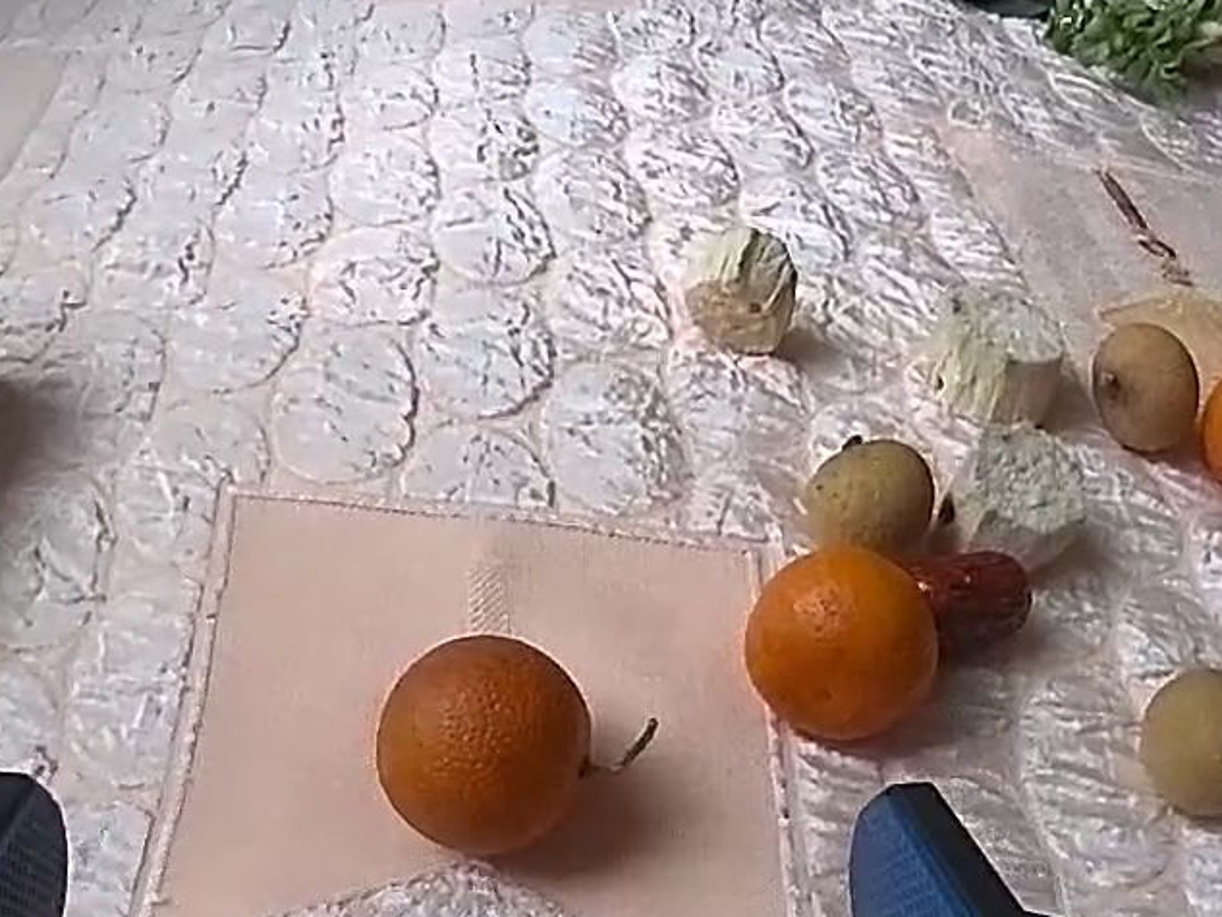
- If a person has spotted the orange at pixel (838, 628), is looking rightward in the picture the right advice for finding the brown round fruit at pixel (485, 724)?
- No.
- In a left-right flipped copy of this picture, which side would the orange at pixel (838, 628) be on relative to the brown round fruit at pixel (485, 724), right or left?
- Left.
